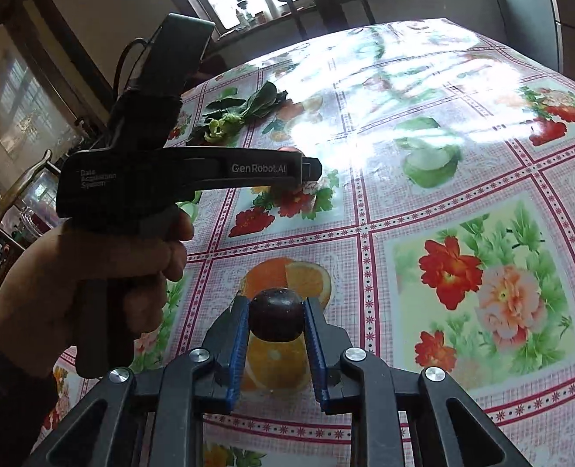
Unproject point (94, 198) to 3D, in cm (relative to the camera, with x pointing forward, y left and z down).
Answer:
(8.9, 7.9, -1.5)

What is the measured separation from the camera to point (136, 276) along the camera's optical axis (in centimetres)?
13.2

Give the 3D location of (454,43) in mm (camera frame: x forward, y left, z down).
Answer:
(253, -243, -269)

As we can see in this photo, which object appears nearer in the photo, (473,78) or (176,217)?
(176,217)

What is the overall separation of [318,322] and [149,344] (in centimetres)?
15.4

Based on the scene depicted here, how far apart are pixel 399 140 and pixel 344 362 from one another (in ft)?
0.618

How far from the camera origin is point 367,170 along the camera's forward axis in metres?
0.204

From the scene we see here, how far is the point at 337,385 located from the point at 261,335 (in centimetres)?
5.1

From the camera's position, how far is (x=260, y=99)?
13.47 inches

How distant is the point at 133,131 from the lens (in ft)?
0.317

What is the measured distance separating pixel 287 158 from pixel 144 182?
76 millimetres

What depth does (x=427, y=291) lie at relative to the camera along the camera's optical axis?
0.126 metres

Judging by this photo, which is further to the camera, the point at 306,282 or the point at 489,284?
the point at 306,282

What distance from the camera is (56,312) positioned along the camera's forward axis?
0.102m

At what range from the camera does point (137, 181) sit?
0.329ft

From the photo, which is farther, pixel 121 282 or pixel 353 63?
pixel 353 63

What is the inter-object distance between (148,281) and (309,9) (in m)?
1.506

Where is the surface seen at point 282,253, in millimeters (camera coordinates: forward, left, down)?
(188, 3, 14)

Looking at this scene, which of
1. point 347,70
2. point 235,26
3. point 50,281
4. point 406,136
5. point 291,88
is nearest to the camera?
point 50,281

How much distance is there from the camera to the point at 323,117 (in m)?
0.283

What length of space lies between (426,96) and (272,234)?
21.0 cm

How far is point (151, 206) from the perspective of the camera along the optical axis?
0.350ft

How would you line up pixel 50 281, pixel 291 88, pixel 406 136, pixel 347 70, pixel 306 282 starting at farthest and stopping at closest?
pixel 291 88
pixel 347 70
pixel 406 136
pixel 306 282
pixel 50 281
